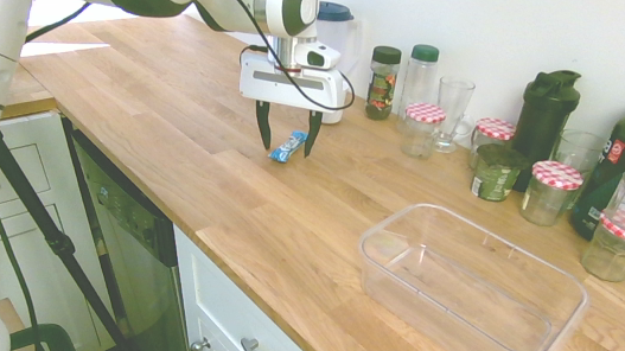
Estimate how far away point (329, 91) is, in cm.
82.5
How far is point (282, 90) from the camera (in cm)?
85.6
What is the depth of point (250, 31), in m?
0.730
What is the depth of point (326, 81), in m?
0.816
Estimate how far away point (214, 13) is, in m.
0.709
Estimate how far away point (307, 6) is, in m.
0.712
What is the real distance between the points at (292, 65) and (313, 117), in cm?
10.0
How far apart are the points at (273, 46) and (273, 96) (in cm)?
9.4
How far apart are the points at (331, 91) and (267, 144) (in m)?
0.181
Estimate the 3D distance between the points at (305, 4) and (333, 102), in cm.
17.6
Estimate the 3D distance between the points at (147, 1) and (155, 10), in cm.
1.2
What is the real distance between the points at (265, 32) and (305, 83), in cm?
13.6
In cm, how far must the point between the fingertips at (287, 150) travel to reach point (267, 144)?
4.2
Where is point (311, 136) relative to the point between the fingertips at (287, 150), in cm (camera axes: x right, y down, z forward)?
4.9, -1.7, -4.4
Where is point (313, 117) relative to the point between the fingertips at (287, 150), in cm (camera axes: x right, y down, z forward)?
5.5, -4.9, -6.3
